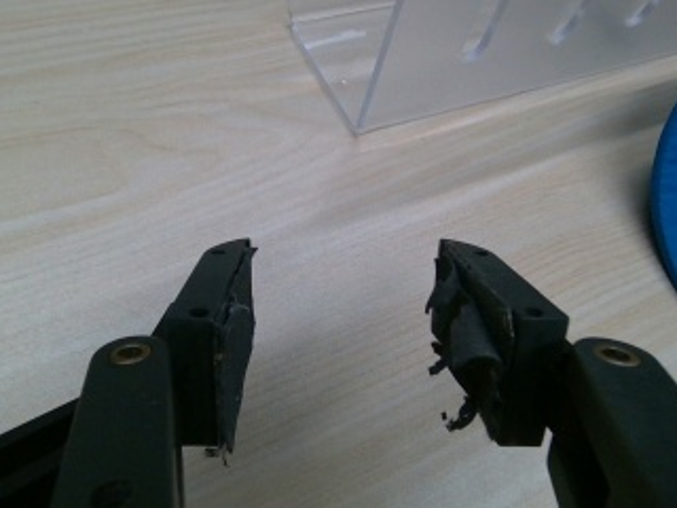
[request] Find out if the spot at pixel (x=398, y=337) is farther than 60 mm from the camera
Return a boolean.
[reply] True
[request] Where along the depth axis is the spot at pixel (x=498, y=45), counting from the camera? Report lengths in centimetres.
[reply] 15.8 cm
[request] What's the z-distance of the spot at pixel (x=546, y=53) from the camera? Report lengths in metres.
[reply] 0.177 m
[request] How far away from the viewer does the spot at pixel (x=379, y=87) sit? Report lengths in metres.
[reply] 0.150 m
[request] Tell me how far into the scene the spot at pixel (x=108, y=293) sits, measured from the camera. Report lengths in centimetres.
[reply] 12.3 cm
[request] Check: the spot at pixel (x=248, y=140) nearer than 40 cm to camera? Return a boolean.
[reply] True
